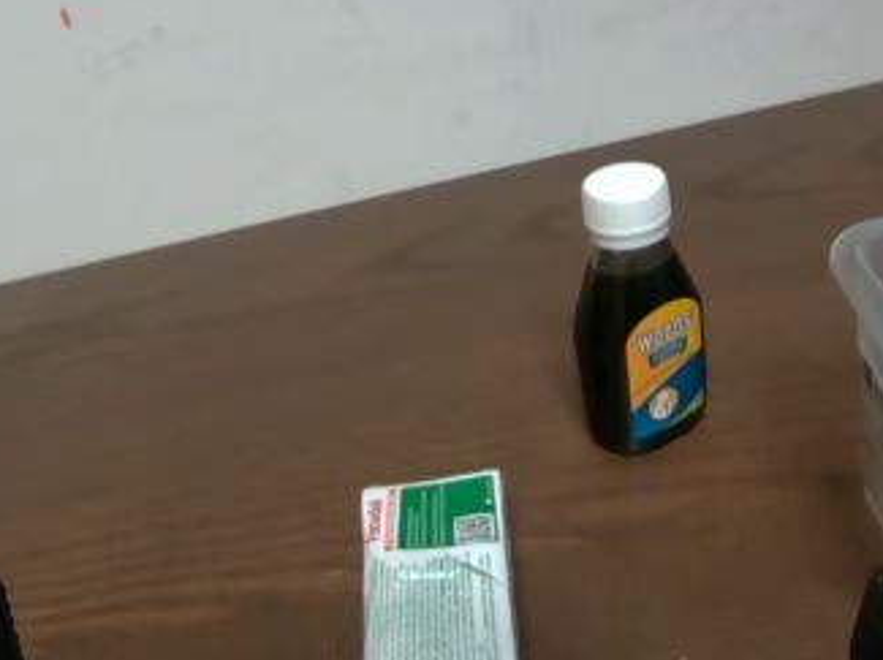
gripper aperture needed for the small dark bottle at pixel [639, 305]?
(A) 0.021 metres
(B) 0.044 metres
B
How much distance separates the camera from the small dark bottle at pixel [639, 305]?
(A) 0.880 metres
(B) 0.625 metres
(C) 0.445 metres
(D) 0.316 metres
D
